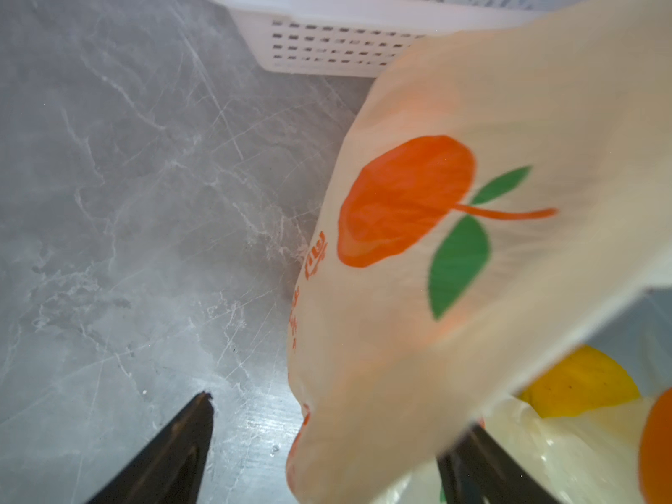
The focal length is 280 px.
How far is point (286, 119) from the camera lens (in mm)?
244

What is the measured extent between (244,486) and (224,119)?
10.75 inches

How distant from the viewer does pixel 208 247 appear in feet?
0.73

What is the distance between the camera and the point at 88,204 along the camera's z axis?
209 mm

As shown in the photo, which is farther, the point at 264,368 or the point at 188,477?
the point at 264,368

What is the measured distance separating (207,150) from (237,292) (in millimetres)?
112

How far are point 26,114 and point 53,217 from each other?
79 mm

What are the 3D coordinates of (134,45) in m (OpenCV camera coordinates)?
(-0.168, -0.161, 0.225)

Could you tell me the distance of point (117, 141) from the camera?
0.22m

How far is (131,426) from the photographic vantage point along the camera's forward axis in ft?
0.67

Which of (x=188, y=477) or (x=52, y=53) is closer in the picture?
(x=188, y=477)

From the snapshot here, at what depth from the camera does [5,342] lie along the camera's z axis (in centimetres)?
19.2

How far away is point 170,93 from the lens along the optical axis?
0.23 meters

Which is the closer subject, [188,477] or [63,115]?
[188,477]

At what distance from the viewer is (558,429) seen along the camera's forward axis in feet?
0.54

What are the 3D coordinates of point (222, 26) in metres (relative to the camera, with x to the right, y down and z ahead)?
(-0.100, -0.185, 0.240)

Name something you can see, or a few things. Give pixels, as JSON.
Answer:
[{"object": "printed bag wall", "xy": [497, 130]}]

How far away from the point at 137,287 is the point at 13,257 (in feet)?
0.29
